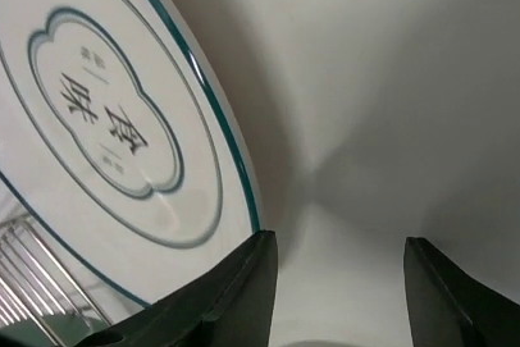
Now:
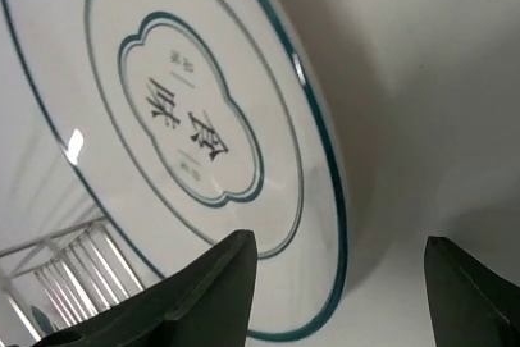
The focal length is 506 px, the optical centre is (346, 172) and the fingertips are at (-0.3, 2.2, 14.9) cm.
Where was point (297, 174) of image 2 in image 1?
[213, 165]
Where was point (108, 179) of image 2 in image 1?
[30, 176]
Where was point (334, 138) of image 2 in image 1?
[238, 135]
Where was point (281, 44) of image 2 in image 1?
[176, 43]
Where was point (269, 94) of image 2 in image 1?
[181, 89]
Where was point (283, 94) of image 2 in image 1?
[192, 90]
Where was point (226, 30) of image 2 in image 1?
[132, 26]
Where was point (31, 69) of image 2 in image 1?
out of view
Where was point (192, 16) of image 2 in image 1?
[97, 11]
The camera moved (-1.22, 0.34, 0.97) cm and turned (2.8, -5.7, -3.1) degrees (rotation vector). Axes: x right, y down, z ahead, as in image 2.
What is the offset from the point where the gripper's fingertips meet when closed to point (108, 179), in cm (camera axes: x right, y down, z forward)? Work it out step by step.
In image 1: (30, 176)
Lens distortion: small
With the camera's turn undone = (30, 176) rotated by (-2.8, 5.7, 3.1) degrees = (95, 185)
Shift in x = 95 − 108 = -13 px
Pixels from centre = 95 − 346 = -251 px
Depth = (focal length × move right − pixels from centre × move ahead) / shift = (506 × (-1.22) − (-251) × 0.97) / (-13) = (-617.32 − (-243.47)) / (-13) = -373.85 / (-13) = 28.8 cm
Right of the camera ≈ -13.7 cm
Down from the camera ≈ 0.4 cm
Offset = (right, down, depth) − fingertips = (-13.7, 0.4, 28.8) − (-0.3, 2.2, 14.9) = (-13.4, -1.8, 13.9) cm
If I closed now, would that point be between the fingertips? no
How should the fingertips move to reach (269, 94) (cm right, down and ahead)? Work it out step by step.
In image 1: (181, 89)
Lens distortion: small
With the camera's turn undone = (181, 89) rotated by (-2.8, 5.7, 3.1) degrees = (240, 109)
Shift in x = 240 − 269 = -29 px
Pixels from centre = 240 − 346 = -106 px
Depth = (focal length × move right − pixels from centre × move ahead) / shift = (506 × (-1.22) − (-106) × 0.97) / (-29) = (-617.32 − (-102.82)) / (-29) = -514.5 / (-29) = 17.7 cm
Right of the camera = (x − centre x) × depth / focal length = (269 − 346) × 17.7 / 506 = -2.7 cm
Down from the camera = (y − centre y) × depth / focal length = (94 − 172) × 17.7 / 506 = -2.7 cm
Offset = (right, down, depth) − fingertips = (-2.7, -2.7, 17.7) − (-0.3, 2.2, 14.9) = (-2.4, -4.9, 2.8) cm
If I closed now, would that point be between the fingertips? no
